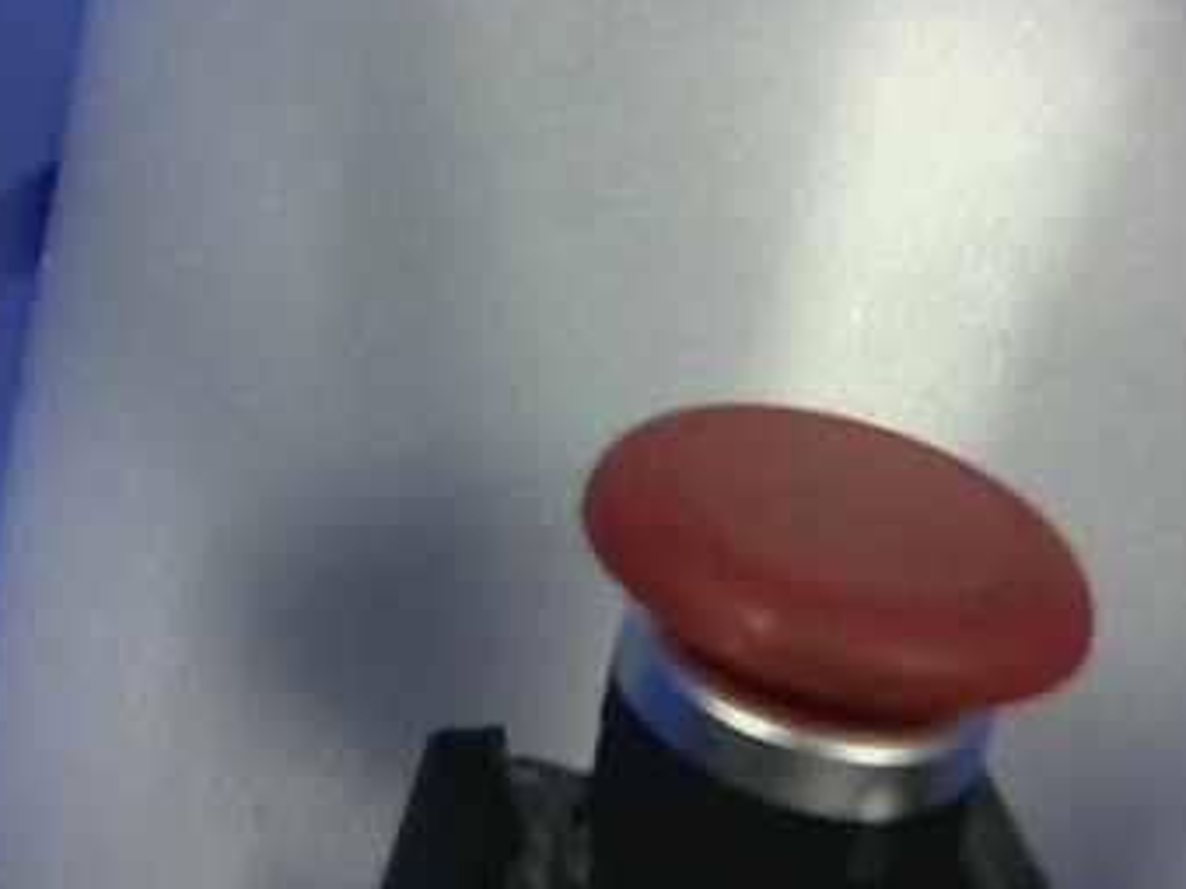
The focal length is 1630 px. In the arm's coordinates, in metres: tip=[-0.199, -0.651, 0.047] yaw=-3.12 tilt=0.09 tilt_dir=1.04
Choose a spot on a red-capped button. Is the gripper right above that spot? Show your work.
Red-capped button: pixel (827, 561)
Going straight down, the gripper lands at: (689, 744)
Error right in the image ≈ 0.011 m
Error up in the image ≈ 0.039 m
Image right, in the arm's axes = (cos(yaw), sin(yaw)) = (cos(-3.12), sin(-3.12)) = (-1.000, -0.022)
Image up, in the arm's axes = (-sin(yaw), cos(yaw)) = (0.022, -1.000)
Move = error right * image right + error up * image up = 0.011 * (-1.000, -0.022) + 0.039 * (0.022, -1.000) = (-0.010, -0.039) m
Goal = tip + move = (-0.199, -0.651) + (-0.010, -0.039) = (-0.209, -0.690) m
Length of the move = sqrt((-0.010)^2 + (-0.039)^2) = 0.040 m
Lined up (within 0.02 m)? 0.040 >= 0.02, so no
